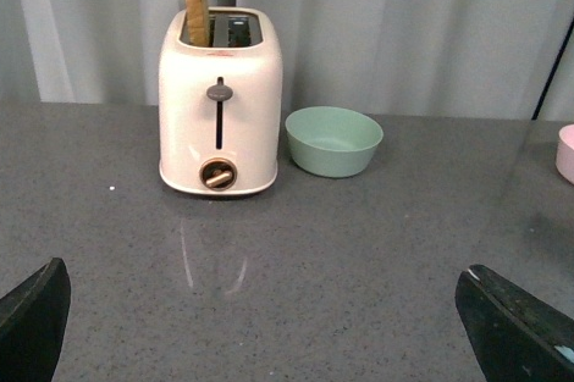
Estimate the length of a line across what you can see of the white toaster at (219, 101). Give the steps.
Actual span ≈ 12.2 cm
Endpoints: (159, 101), (280, 101)
Span in pixels = 280 - 159 = 121 px
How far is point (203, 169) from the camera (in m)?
0.505
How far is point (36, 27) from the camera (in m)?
0.700
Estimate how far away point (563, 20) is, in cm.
66.4
